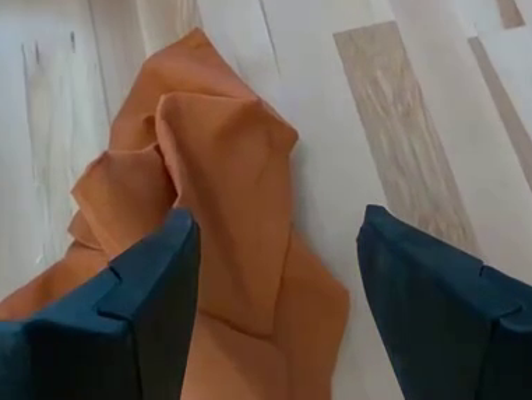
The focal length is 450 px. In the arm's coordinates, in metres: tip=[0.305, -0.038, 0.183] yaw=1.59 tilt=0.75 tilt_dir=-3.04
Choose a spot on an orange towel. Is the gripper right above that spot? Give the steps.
Orange towel: at (201, 140)
Spot straight below the gripper: (277, 288)
Error right in the picture ≈ -0.035 m
Error up in the picture ≈ 0.067 m
Picture right, in the arm's axes = (cos(yaw), sin(yaw)) = (cos(1.59), sin(1.59)) = (-0.019, 1.000)
Picture up, in the arm's axes = (-sin(yaw), cos(yaw)) = (-1.000, -0.019)
Move = error right × picture right + error up × picture up = -0.035 × (-0.019, 1.000) + 0.067 × (-1.000, -0.019) = (-0.066, -0.036) m
Target = tip + move = (0.305, -0.038) + (-0.066, -0.036) = (0.239, -0.074) m
Distance to move = √((-0.066)² + (-0.036)²) = 0.075 m
Lined up (within 0.02 m)? 0.075 ≥ 0.02, so no
